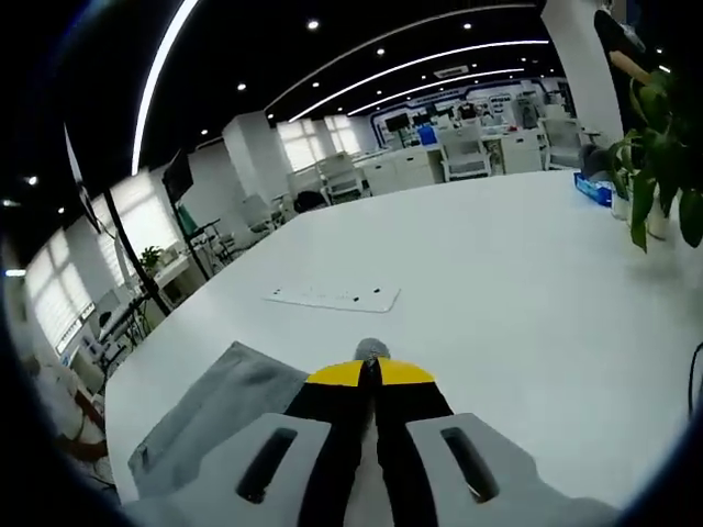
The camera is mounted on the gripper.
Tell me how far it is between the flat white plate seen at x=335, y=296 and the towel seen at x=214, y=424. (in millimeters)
271 mm

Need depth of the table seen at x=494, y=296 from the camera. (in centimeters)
24.4 cm

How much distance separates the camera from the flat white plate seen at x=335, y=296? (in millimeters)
368 mm

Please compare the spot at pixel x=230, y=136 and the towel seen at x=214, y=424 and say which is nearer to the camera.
the towel seen at x=214, y=424

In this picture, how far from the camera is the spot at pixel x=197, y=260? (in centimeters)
161.4 cm

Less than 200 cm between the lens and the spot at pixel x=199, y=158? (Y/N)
N

